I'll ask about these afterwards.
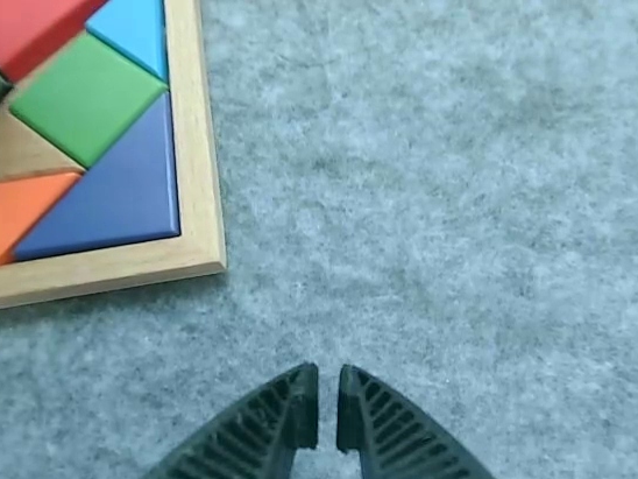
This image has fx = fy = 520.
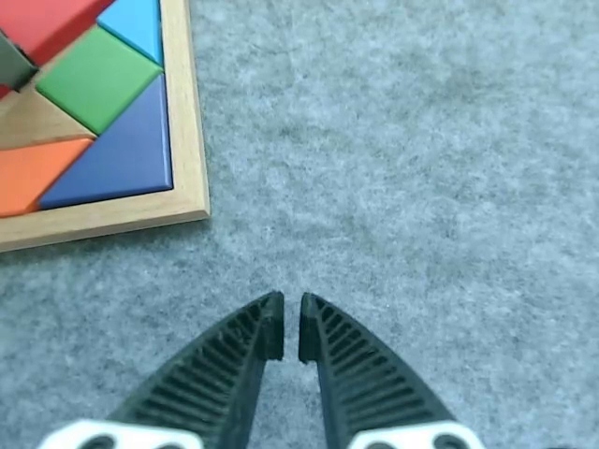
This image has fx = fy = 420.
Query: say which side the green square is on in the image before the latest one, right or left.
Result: left
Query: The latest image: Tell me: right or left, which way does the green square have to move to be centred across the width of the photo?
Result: right
